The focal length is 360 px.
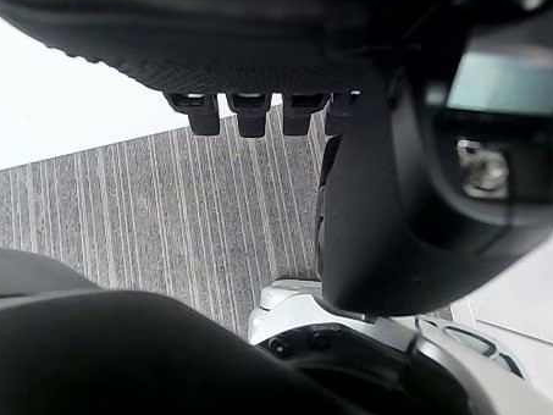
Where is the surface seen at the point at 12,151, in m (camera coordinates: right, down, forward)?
(-0.519, -0.109, 0.697)

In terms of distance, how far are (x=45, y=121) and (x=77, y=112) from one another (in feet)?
0.21

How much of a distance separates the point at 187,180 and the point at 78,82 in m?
0.24

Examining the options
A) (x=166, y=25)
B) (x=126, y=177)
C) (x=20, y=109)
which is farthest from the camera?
(x=126, y=177)

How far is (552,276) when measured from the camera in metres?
0.33

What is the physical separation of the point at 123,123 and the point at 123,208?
0.506 feet

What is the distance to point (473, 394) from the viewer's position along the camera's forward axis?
0.266 ft

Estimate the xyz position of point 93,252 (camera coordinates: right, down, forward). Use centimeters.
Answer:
(-34.0, 8.3, 66.5)

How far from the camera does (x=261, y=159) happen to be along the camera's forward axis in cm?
65.4

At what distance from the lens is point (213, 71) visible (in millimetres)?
65

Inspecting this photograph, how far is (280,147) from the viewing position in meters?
0.65

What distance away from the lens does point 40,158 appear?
0.70 metres

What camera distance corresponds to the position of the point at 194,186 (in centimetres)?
66.0

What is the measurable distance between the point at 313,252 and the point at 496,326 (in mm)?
275

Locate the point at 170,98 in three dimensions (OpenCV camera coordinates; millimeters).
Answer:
(-29, -30, 99)

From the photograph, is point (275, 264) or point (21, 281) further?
point (275, 264)

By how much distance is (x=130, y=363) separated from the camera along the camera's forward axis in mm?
52

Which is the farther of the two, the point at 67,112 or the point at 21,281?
the point at 67,112

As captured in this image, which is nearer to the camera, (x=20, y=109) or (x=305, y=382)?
(x=305, y=382)

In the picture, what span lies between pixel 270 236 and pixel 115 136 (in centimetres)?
35.5

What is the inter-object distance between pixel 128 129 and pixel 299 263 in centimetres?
40.0

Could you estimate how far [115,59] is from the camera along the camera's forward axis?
60 millimetres

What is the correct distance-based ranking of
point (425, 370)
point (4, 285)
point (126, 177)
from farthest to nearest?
point (126, 177) → point (425, 370) → point (4, 285)
